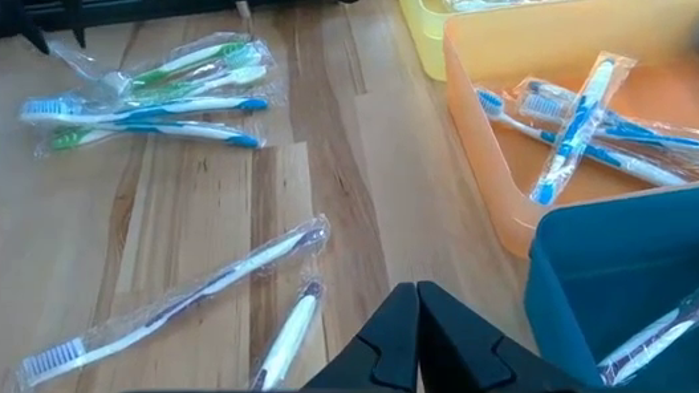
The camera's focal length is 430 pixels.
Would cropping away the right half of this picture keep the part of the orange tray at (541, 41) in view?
no

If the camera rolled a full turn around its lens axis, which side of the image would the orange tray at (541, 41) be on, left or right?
right

